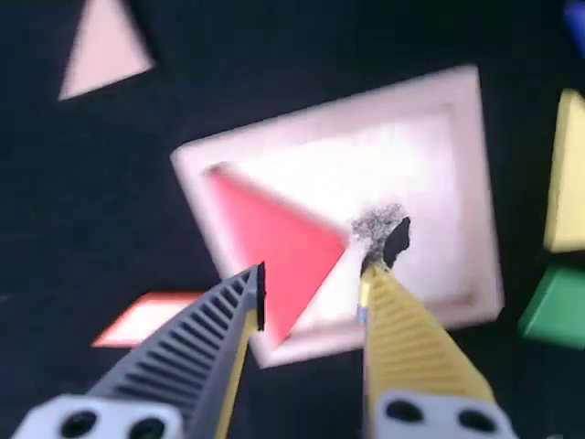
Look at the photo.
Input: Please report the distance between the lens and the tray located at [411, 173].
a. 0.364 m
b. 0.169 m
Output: b
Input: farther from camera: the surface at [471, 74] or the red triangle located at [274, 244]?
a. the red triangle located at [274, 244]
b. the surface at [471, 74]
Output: a
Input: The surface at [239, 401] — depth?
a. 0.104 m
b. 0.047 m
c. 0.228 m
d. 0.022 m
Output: c
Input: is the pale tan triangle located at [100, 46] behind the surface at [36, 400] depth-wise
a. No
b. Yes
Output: a
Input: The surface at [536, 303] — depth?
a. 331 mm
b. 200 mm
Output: b
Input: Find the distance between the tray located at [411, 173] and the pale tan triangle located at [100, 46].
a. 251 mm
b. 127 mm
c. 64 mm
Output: b
